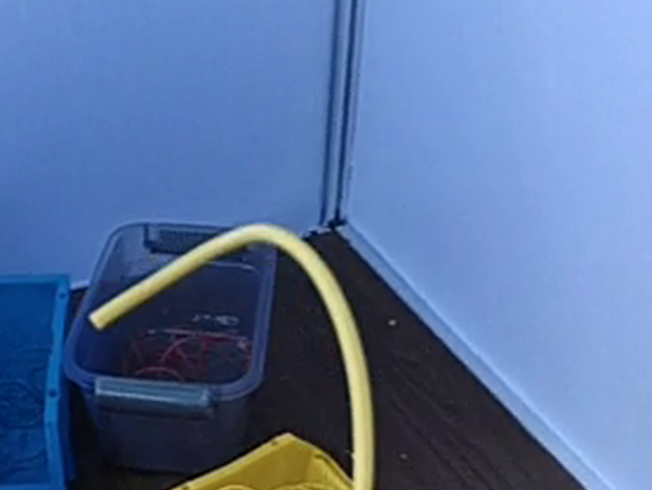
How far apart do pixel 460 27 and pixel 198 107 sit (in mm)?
341

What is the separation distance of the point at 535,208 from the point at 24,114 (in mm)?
564

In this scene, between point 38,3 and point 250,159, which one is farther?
point 250,159

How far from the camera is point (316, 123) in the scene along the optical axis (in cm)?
106.2

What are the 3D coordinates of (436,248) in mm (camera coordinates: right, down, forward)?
(130, 5, 933)

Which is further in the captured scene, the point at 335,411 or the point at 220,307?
the point at 220,307

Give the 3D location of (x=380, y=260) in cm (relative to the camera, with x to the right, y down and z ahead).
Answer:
(7.0, 2.0, 103.3)

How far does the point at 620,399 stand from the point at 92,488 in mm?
491

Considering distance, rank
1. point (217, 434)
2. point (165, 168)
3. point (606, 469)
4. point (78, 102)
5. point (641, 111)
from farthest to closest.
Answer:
point (165, 168)
point (78, 102)
point (606, 469)
point (217, 434)
point (641, 111)

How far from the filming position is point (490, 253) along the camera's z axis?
0.840 metres

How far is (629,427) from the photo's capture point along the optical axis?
69.8cm

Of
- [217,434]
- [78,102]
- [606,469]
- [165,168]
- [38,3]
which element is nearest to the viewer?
[217,434]

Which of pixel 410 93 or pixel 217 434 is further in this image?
pixel 410 93

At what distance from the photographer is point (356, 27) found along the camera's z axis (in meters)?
0.980

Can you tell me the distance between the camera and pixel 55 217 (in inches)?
37.08

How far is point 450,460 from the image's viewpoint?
75.3 centimetres

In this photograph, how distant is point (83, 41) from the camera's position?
843 millimetres

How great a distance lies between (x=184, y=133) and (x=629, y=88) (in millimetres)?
550

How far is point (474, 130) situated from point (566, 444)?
339 millimetres

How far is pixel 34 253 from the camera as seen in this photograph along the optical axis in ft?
3.124

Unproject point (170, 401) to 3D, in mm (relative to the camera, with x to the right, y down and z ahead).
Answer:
(-122, 124, 615)

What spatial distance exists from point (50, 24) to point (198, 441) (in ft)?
1.547

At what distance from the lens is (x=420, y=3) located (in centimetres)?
85.4
